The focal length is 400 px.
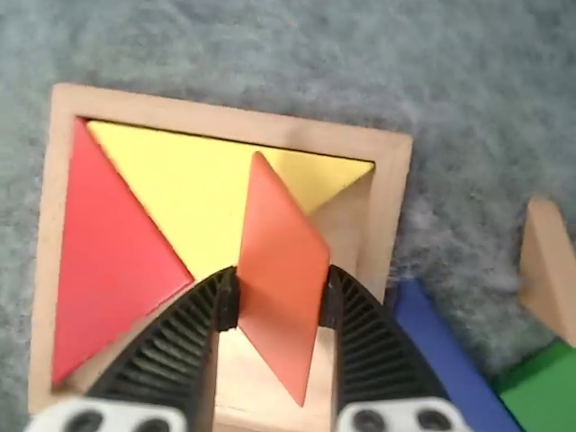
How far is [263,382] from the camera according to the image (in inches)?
5.77

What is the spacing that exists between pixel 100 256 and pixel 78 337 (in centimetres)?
3.3

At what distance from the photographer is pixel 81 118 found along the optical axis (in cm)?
14.3

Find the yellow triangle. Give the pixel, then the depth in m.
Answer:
(184, 180), 0.139 m

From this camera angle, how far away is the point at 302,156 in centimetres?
13.4

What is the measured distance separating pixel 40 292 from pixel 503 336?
0.17 m

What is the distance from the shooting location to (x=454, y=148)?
0.433 ft

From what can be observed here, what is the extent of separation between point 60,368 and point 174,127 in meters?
0.10

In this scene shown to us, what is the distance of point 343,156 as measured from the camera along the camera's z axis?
13.3 centimetres

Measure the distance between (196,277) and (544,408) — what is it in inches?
4.72

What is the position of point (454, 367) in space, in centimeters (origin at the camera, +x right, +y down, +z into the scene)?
(5.0, 4.8, 13.0)

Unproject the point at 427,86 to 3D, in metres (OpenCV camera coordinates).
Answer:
(0.042, -0.042, 0.132)

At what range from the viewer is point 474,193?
0.13 meters

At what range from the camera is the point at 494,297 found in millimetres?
134

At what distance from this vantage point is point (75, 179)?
0.14 metres
